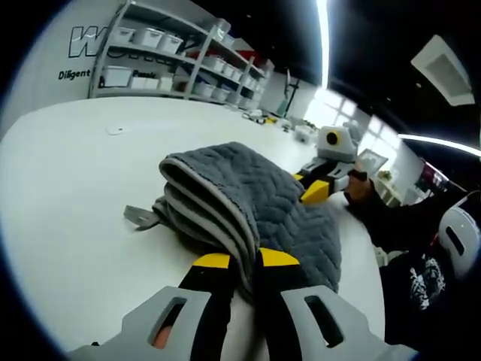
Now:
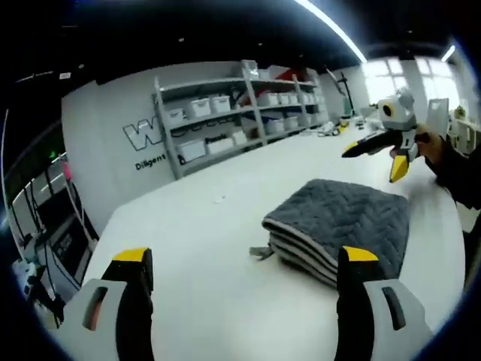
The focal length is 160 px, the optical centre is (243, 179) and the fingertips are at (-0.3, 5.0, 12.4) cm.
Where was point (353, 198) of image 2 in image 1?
[284, 190]
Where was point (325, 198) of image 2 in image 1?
[249, 172]
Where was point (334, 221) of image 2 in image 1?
[256, 209]
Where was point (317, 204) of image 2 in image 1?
[238, 176]
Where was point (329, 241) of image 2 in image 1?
[252, 225]
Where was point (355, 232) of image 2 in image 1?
[279, 235]
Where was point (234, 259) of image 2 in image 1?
[105, 218]
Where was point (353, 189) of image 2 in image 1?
[285, 178]
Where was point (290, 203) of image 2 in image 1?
[204, 155]
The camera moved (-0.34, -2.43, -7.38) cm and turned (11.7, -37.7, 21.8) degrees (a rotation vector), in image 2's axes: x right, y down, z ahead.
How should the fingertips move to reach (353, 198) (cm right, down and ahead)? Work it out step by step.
Match in image 1: (284, 190)
Lens distortion: too large to triangulate
Depth by eye ≈ 18.5 cm
Right of the camera ≈ 15.6 cm
Down from the camera ≈ 2.7 cm
Offset = (right, down, depth) − fingertips = (15.6, 2.7, 18.5) − (-0.3, 5.0, 12.4) = (15.9, -2.3, 6.1) cm
Is that point where the fingertips would close? no
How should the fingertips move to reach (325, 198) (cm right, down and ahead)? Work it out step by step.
Match in image 1: (249, 172)
Lens distortion: too large to triangulate
Depth by eye ≈ 21.3 cm
Right of the camera ≈ 12.1 cm
Down from the camera ≈ 2.7 cm
Offset = (right, down, depth) − fingertips = (12.1, 2.7, 21.3) − (-0.3, 5.0, 12.4) = (12.4, -2.3, 8.9) cm
Is that point where the fingertips would close? no
